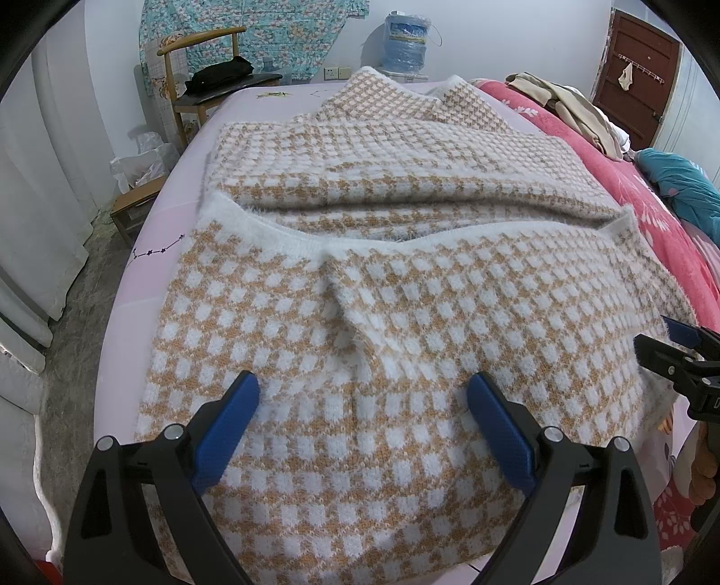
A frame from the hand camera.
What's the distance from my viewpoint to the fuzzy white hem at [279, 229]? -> 14.4 cm
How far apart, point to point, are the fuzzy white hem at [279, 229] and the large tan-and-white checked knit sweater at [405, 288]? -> 7.5 cm
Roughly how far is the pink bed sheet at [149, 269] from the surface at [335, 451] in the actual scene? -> 17.4 cm
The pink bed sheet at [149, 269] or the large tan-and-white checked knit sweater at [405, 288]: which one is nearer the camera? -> the large tan-and-white checked knit sweater
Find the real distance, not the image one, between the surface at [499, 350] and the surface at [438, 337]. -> 2.8 cm
